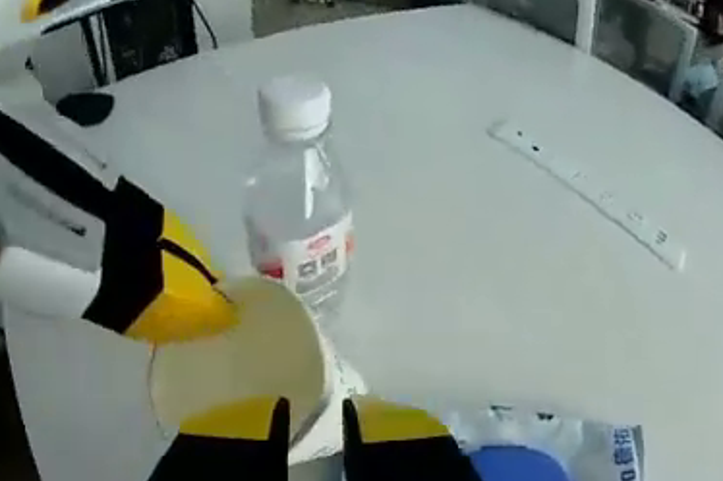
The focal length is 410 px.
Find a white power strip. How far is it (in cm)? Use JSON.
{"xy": [567, 170], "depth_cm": 45.1}
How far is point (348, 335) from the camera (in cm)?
29.9
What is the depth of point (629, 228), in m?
0.38
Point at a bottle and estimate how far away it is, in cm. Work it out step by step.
Location: (300, 226)
Endpoints: (246, 198), (347, 198)
Size in pixels = 347 - 246 = 101 px
Actual size ≈ 5.4 cm
Depth = focal length · actual size / size in pixels = 410 · 5.4 / 101 = 21.9 cm
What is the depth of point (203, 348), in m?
0.14
